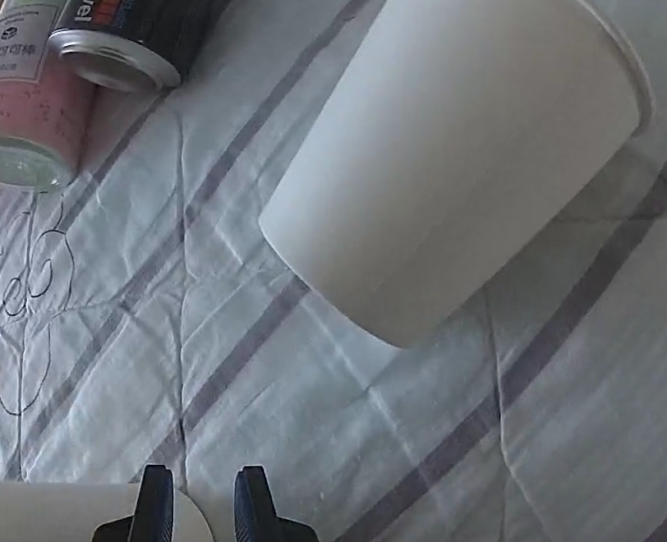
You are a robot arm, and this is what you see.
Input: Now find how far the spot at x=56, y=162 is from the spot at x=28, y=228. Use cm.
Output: approx. 5.4 cm
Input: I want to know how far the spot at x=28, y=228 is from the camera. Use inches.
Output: approx. 9.7 in
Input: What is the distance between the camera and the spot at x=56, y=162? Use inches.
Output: approx. 8.6 in
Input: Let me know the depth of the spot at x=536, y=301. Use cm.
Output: approx. 13.6 cm
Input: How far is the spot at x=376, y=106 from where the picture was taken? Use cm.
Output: approx. 10.9 cm
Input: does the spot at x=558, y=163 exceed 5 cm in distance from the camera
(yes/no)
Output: yes
